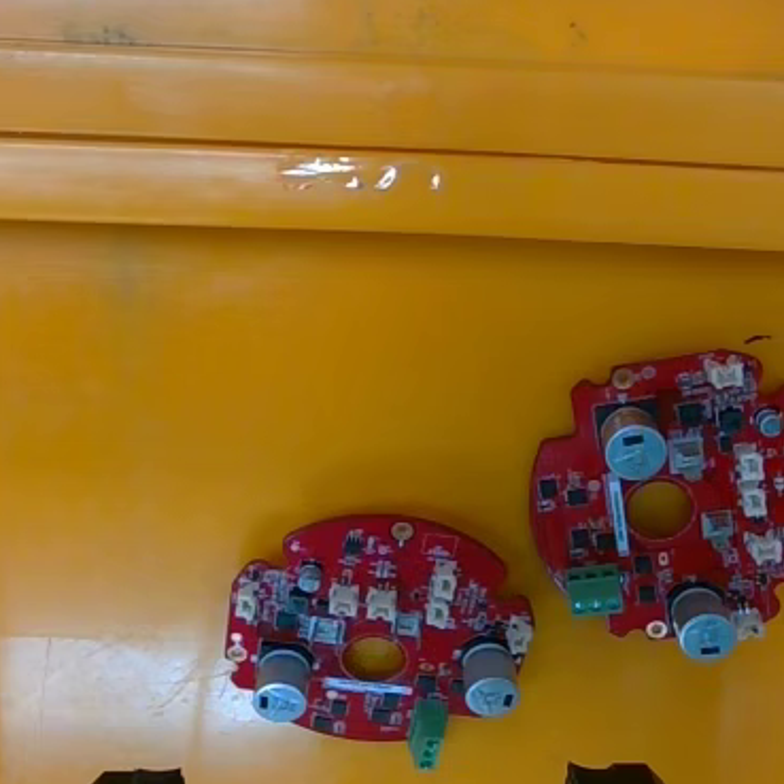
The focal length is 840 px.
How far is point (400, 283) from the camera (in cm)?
22.8
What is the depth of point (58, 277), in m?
0.227
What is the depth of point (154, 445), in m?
0.243
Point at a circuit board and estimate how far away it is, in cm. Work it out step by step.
Pixel: (761, 493)
Edges: (616, 633), (762, 369)
Size in the image = √((762 - 616)² + (633 - 369)²) = 302 px
Physical size ≈ 9.2 cm
Depth = focal length · physical size / size in the image = 840 · 9.2 / 302 = 25.6 cm
